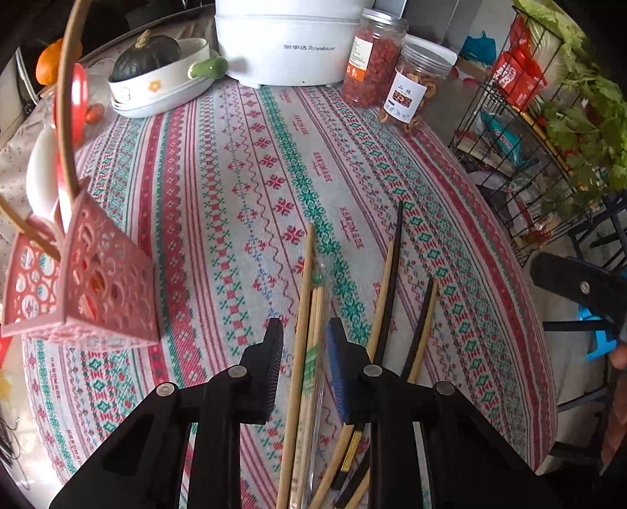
<question>How far does the camera sit from the surface at (104,289)? Report lengths in centimetres.</question>
<answer>9.4 centimetres</answer>
<question>How far away from the viewer does the surface at (178,103) sit? Report lengths in centimetres.</question>
<answer>23.6 centimetres</answer>
<question>In this picture, how far from the camera is the surface at (245,104)? Report lengths in centimetres.</question>
<answer>25.5 centimetres</answer>
<question>Which is further off, the surface at (319,222) or the surface at (454,136)?</question>
<answer>the surface at (454,136)</answer>
<question>What's the depth to the surface at (124,185)? Report lengths in centimetres.</question>
<answer>19.2 centimetres</answer>
<question>More than 20 centimetres between the camera and the surface at (459,167)? Yes or no?</question>
<answer>yes</answer>
